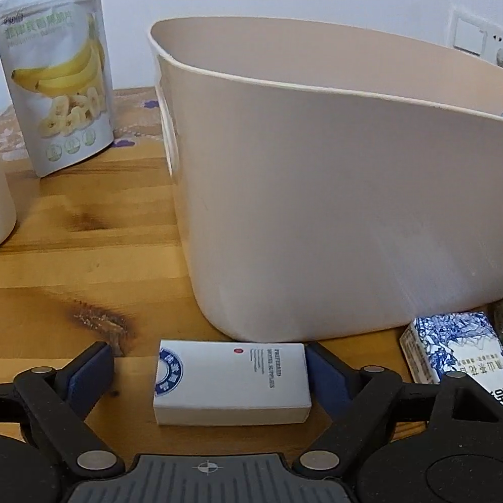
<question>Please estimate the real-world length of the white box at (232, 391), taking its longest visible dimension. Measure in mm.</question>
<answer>About 56 mm</answer>
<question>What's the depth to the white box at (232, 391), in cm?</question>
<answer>About 12.8 cm</answer>
